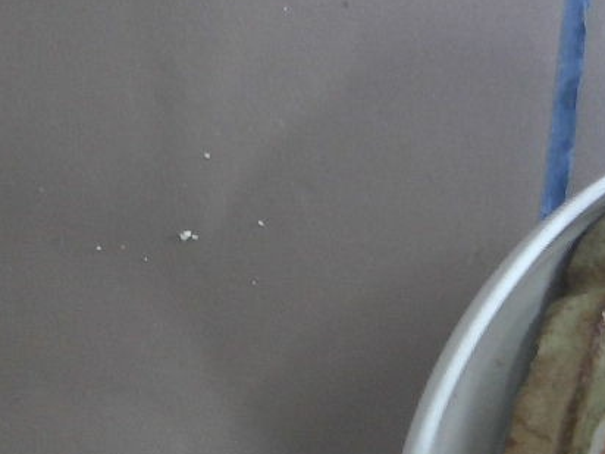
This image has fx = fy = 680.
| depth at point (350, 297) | 8.6 inches |
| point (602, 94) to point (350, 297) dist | 4.5 inches |
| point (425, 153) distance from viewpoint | 8.6 inches |
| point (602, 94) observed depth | 9.1 inches |
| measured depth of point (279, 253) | 8.3 inches |
